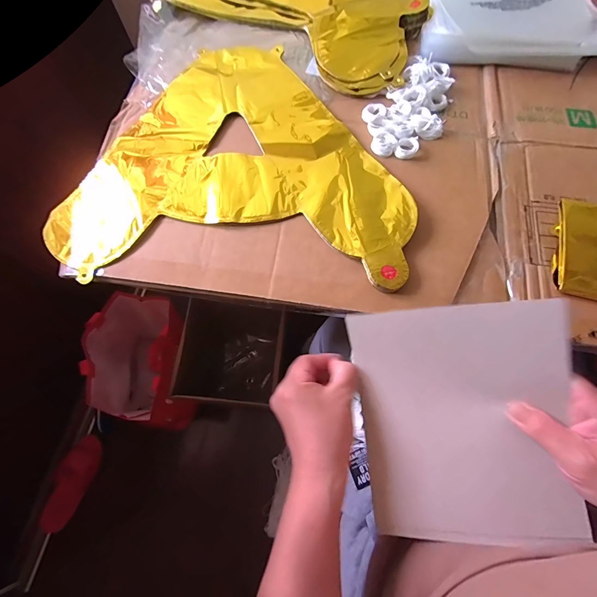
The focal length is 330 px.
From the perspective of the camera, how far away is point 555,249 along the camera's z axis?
13.81 inches

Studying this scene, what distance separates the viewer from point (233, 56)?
0.467m

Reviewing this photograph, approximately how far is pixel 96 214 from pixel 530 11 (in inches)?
25.08

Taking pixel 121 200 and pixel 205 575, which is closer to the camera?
pixel 121 200

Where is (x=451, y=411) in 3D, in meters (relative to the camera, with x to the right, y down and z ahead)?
(0.133, 0.098, 0.283)

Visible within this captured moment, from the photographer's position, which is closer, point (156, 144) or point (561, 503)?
point (561, 503)

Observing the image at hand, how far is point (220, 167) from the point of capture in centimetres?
38.6

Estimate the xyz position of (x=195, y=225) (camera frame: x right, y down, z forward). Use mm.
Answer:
(-116, -82, 368)

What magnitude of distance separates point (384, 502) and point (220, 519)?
1.326m

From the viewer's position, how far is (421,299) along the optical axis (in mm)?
331

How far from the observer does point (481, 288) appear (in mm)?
343

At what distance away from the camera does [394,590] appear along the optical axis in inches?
11.76

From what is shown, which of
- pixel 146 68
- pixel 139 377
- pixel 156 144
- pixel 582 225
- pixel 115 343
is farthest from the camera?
pixel 139 377

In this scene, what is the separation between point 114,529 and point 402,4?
5.218 feet

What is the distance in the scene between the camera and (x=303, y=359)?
0.317m

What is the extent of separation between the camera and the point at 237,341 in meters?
1.088

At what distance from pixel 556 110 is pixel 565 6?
17.8cm

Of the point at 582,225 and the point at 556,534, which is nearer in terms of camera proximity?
the point at 556,534

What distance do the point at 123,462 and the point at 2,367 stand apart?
56.4cm

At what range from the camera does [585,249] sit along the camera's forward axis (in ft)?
1.127

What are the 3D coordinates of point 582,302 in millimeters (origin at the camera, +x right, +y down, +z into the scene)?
(289, 4, 333)

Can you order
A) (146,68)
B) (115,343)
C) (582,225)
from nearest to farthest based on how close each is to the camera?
1. (582,225)
2. (146,68)
3. (115,343)

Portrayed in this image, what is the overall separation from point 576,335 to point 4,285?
5.820ft
